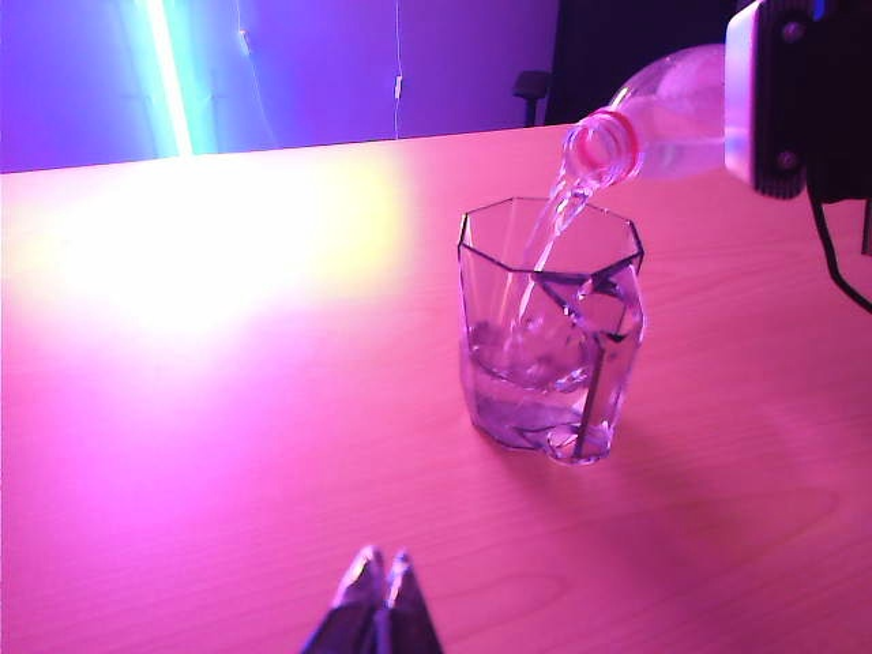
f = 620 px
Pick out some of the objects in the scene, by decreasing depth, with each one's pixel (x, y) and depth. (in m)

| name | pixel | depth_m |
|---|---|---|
| neon light tube | [176, 100] | 1.629 |
| black office chair | [532, 86] | 1.531 |
| clear drinking glass | [547, 354] | 0.253 |

